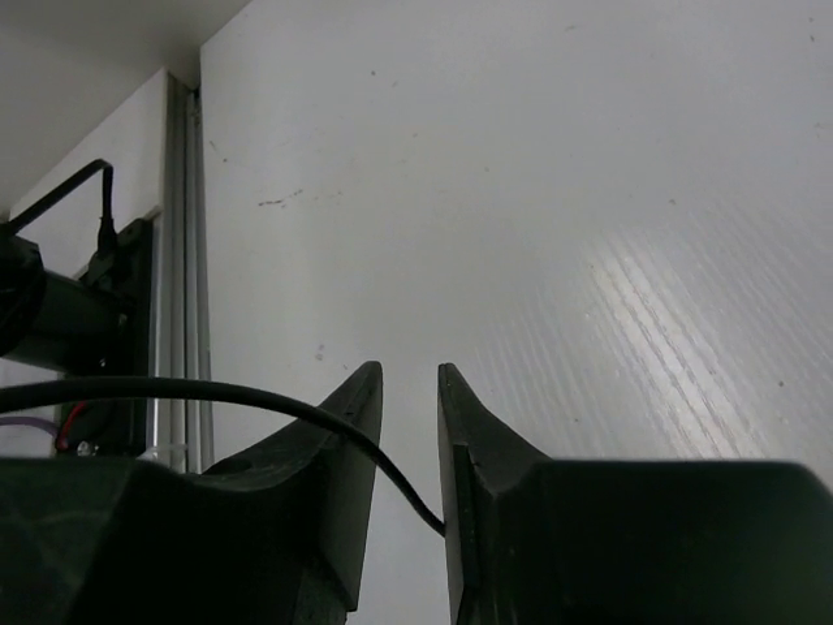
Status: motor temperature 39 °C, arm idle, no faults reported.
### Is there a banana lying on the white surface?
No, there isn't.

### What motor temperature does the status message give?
The status message gives a motor temperature of 39 °C.

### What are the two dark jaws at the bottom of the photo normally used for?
Gripping and holding objects.

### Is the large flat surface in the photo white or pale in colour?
Yes, the large flat surface is a pale white or grey.

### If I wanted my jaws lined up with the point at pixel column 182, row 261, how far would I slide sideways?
left by 17.8 centimeters

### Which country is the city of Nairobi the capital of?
Nairobi is the capital of Kenya.

